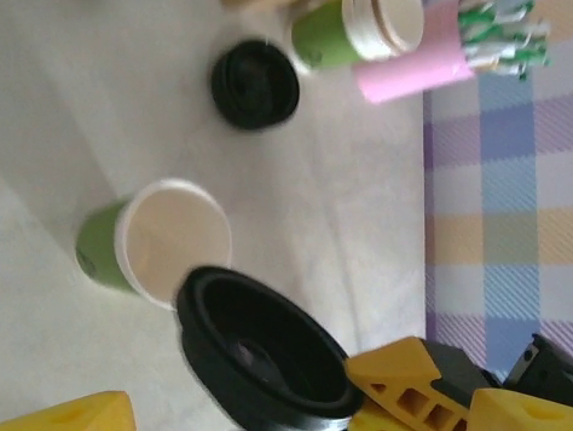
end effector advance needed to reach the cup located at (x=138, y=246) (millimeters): 293
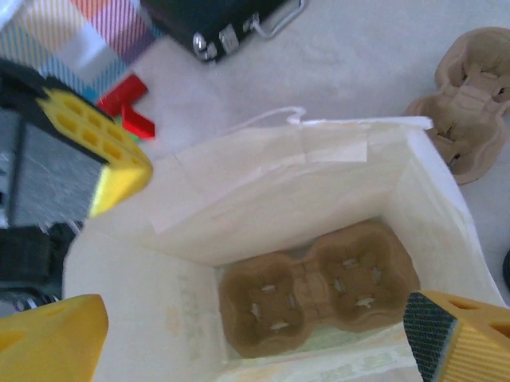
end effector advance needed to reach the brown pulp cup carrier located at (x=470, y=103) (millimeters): 295
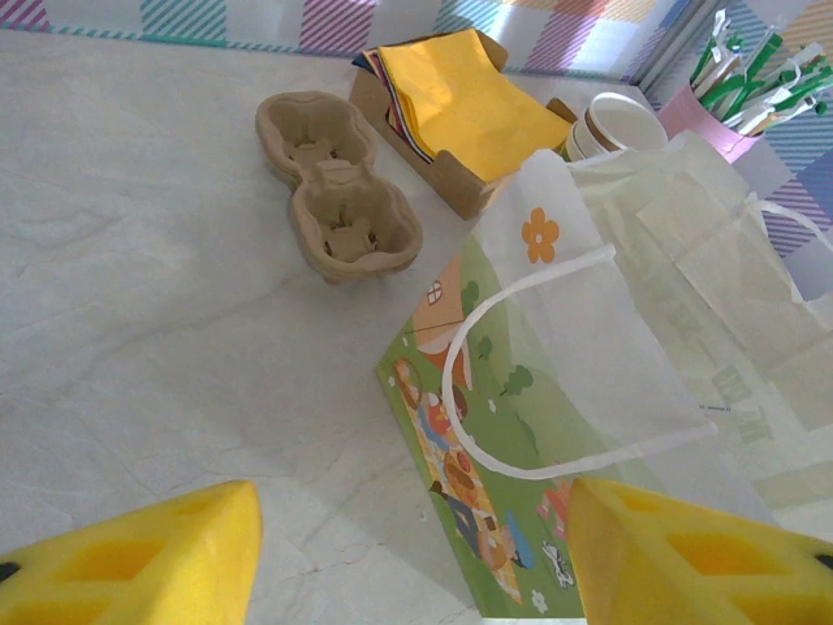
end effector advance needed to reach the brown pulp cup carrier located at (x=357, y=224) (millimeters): 413
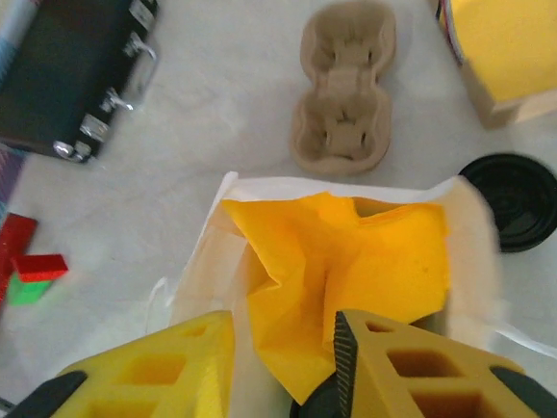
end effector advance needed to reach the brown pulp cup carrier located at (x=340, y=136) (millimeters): 355
